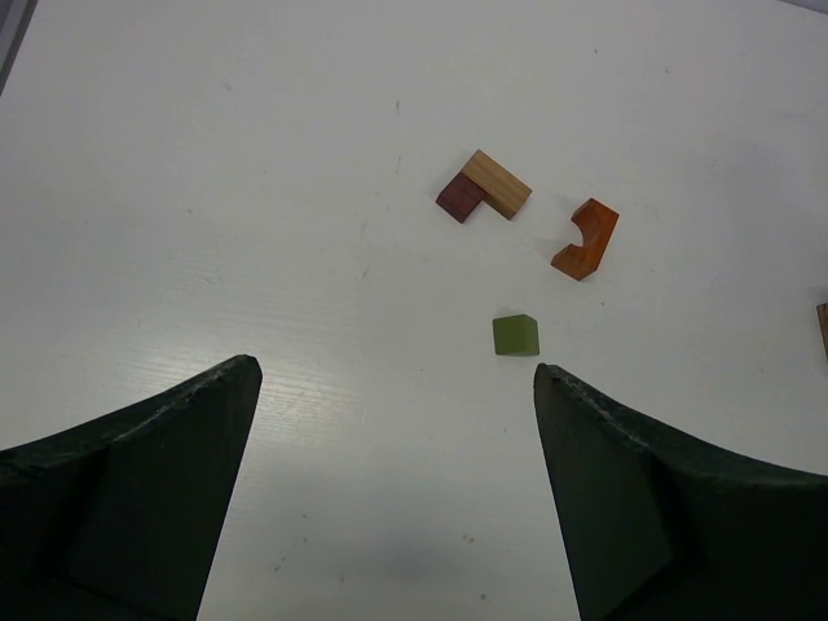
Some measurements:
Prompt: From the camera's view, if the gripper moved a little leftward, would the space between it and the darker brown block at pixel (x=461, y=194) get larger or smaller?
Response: Larger.

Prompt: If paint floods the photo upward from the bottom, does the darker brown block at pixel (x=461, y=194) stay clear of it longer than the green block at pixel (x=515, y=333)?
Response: Yes.

